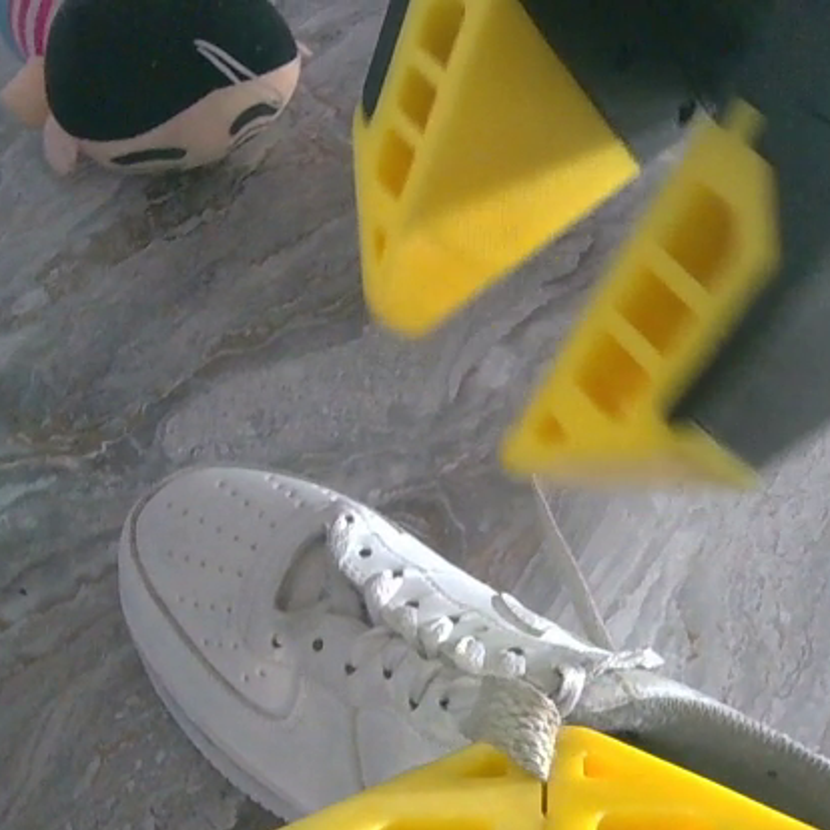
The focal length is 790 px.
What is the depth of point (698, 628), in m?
0.307
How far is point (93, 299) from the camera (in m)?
0.374
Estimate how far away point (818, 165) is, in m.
0.089
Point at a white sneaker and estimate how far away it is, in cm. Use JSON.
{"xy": [319, 652], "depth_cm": 23.2}
